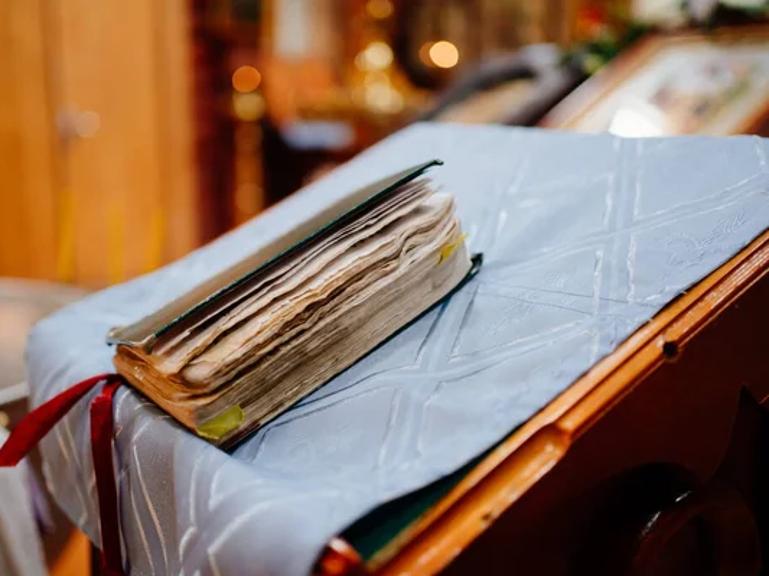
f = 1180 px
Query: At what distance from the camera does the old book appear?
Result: 50.2 cm.
